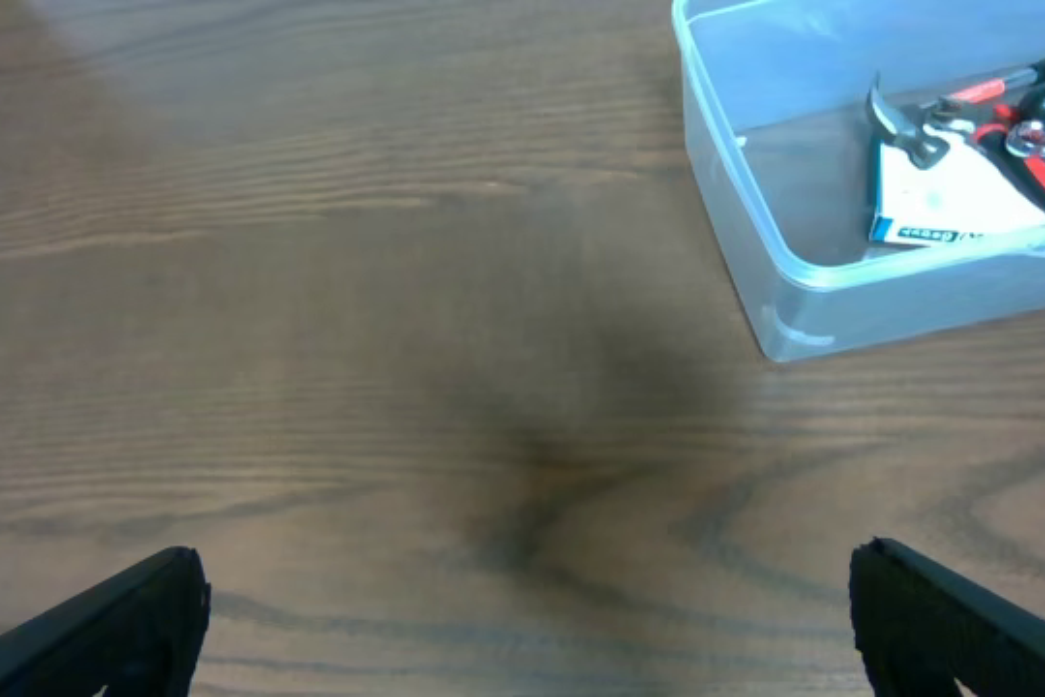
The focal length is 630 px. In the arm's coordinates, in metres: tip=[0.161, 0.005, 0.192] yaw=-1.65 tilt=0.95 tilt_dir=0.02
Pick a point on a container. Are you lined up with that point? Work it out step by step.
Container: at (782, 57)
Where the gripper would land if it went straight down: (608, 643)
Error right in the image ≈ 0.111 m
Error up in the image ≈ 0.300 m
Image right, in the arm's axes = (cos(yaw), sin(yaw)) = (cos(-1.65), sin(-1.65)) = (-0.079, -0.997)
Image up, in the arm's axes = (-sin(yaw), cos(yaw)) = (0.997, -0.079)
Move = error right · image right + error up · image up = 0.111 · (-0.079, -0.997) + 0.300 · (0.997, -0.079) = (0.290, -0.134) m
Target = tip + move = (0.161, 0.005) + (0.290, -0.134) = (0.451, -0.129) m
Length of the move = √(0.290² + (-0.134)²) = 0.319 m
Lined up (within 0.02 m)? 0.319 ≥ 0.02, so no
